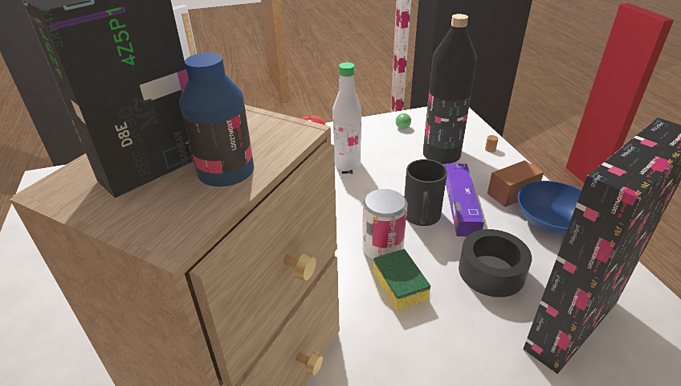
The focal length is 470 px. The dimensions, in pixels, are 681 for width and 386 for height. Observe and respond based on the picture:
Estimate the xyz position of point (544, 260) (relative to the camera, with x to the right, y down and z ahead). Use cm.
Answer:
(35.5, 11.7, 82.5)

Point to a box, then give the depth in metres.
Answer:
(605,240), 0.512 metres

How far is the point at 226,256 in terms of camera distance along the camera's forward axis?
0.382 m

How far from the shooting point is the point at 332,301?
641mm

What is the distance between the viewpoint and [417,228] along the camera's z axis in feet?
2.935

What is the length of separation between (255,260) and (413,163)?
523 mm

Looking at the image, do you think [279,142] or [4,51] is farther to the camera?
[4,51]

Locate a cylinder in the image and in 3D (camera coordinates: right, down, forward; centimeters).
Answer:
(491, 143), at (34.6, -11.3, 108.3)

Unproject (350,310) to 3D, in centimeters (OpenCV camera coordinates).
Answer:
(1.6, 18.5, 74.6)

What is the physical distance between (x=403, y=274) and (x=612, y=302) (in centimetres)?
31.0

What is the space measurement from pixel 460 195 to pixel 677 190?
2039 mm

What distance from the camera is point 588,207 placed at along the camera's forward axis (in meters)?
0.511

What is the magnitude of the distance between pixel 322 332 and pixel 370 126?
67.5 cm

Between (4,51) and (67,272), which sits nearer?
(67,272)

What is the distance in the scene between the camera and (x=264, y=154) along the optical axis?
47.0 cm

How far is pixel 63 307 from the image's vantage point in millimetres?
760

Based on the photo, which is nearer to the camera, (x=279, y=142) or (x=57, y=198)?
(x=57, y=198)

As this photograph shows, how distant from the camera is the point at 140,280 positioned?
38.0 centimetres

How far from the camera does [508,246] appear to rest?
0.803 metres

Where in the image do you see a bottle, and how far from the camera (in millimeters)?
(215, 122), 390 millimeters
